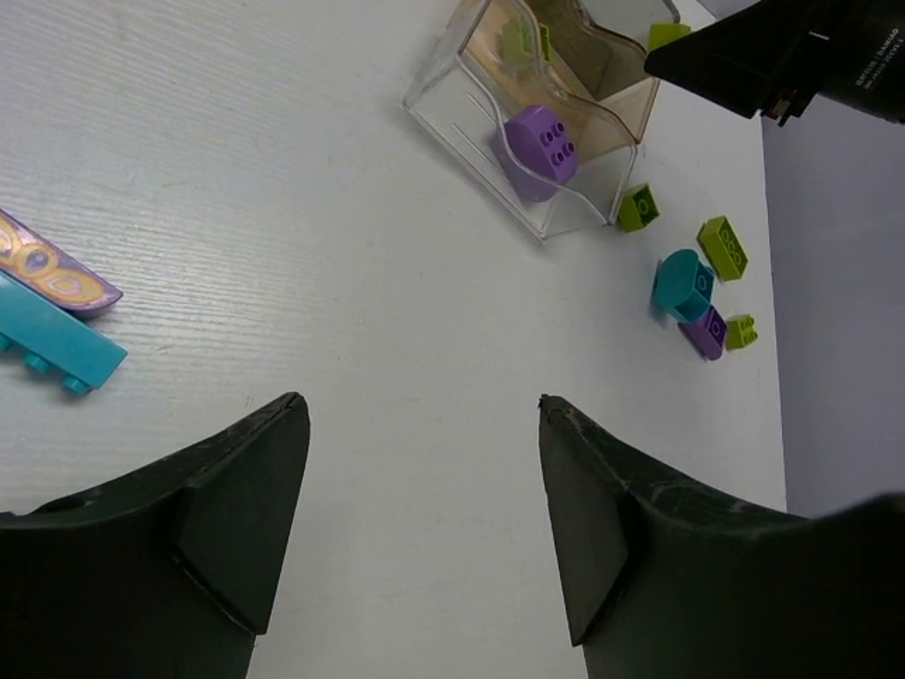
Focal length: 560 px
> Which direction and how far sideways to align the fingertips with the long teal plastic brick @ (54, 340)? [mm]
148 mm to the left.
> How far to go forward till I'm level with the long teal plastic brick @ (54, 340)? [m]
0.056 m.
